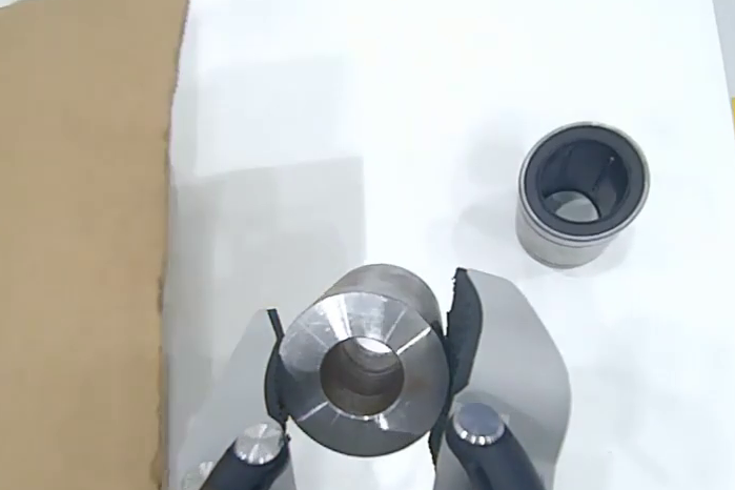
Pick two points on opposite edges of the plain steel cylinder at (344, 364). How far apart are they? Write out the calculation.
Real span ≈ 3.4 cm
Endpoints: (282, 373), (444, 350)
Span in the image = √((444 − 282)² + (373 − 350)²) = 164 px
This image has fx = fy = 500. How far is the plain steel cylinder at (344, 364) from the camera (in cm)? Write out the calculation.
Depth = focal length × real span ÷ span in the image = 500 × 3.4 ÷ 164 = 10.4 cm
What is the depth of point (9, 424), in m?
0.161
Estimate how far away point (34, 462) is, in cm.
15.7
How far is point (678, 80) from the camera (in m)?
0.257
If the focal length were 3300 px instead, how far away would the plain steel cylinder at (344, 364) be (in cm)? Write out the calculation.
Depth = focal length × real span ÷ span in the image = 3300 × 3.4 ÷ 164 = 68.4 cm
